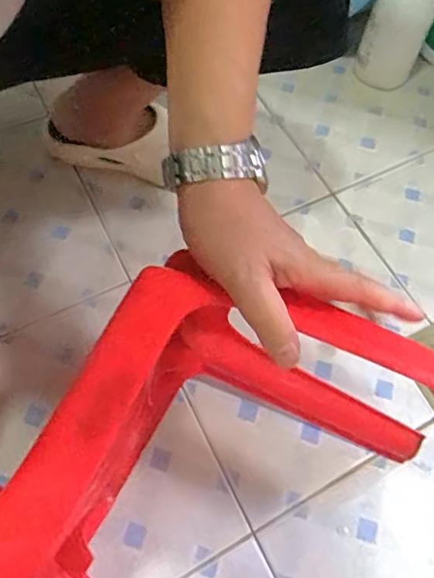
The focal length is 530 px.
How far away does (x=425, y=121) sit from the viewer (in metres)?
0.787

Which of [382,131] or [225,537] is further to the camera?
[382,131]

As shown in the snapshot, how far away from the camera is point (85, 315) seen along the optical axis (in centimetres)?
63.1

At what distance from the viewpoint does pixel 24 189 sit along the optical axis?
698 mm

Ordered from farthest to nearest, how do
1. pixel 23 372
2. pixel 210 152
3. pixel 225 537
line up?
pixel 23 372 → pixel 225 537 → pixel 210 152

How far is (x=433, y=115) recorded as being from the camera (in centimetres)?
79.2

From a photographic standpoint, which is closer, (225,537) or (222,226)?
(222,226)

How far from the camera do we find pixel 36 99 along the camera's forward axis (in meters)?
0.725

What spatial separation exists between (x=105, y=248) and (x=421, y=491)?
1.469 feet

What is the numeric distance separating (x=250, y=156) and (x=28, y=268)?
0.429 meters

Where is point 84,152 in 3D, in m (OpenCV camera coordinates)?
(-0.181, -0.188, 0.706)

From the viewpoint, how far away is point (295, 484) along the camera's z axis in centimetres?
57.1

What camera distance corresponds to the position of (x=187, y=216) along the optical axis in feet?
1.013

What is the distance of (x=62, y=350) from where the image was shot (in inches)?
23.91

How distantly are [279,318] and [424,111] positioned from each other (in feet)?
2.106

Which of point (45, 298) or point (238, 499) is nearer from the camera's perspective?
point (238, 499)

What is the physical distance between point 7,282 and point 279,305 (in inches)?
17.81

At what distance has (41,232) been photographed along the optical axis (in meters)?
0.680

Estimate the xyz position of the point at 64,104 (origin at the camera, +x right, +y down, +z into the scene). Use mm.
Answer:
(-203, -246, 679)

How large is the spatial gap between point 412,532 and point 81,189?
54.9 centimetres

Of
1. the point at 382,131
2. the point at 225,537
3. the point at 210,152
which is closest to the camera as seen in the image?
the point at 210,152

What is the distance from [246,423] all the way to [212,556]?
4.99 inches

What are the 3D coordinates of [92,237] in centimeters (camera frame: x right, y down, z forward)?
(-16.0, -6.8, 67.7)
